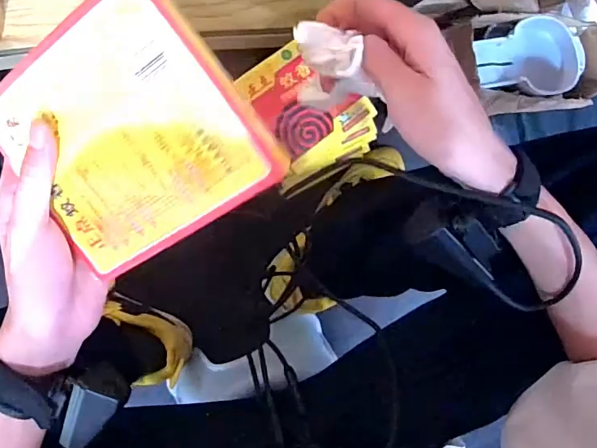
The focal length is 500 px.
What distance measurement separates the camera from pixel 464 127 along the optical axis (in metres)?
0.278

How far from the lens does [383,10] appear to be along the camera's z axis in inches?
11.24

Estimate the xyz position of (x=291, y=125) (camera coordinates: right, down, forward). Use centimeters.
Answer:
(-0.7, -11.6, 59.0)

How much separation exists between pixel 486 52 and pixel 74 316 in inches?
21.10

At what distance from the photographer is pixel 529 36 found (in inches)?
22.73

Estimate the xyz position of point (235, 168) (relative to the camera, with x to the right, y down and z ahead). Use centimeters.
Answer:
(-3.2, -2.8, 24.7)

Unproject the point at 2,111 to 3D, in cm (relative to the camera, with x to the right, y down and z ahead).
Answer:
(-16.3, -6.1, 23.7)

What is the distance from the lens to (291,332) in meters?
0.725

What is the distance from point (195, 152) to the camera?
0.803 feet

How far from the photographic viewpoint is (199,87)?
0.755 feet

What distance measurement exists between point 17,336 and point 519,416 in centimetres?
38.3

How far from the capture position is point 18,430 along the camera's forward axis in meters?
0.269

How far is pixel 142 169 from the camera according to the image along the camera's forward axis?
25.0 centimetres

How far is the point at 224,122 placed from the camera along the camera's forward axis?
23.7 centimetres
